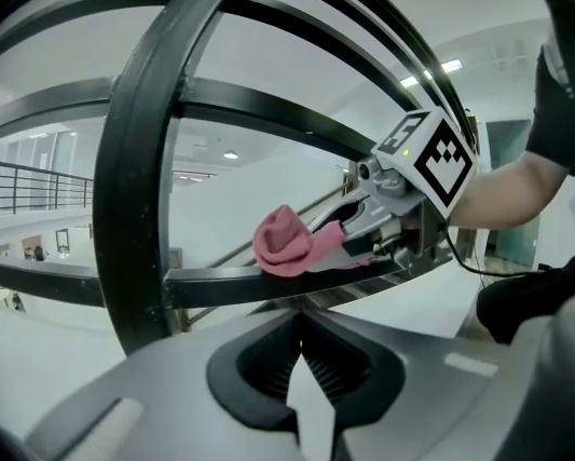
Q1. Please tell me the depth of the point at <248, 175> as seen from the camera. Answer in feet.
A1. 4.8

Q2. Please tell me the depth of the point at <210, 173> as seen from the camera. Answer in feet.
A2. 19.9

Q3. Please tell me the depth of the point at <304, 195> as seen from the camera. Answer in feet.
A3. 5.6

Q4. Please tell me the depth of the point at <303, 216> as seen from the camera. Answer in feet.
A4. 5.5

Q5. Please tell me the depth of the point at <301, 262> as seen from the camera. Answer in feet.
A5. 0.4

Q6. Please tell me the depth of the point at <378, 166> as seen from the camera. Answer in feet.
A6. 0.5

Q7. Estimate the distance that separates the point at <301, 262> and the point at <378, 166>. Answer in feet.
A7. 0.4

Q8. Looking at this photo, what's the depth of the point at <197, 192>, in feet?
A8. 4.3

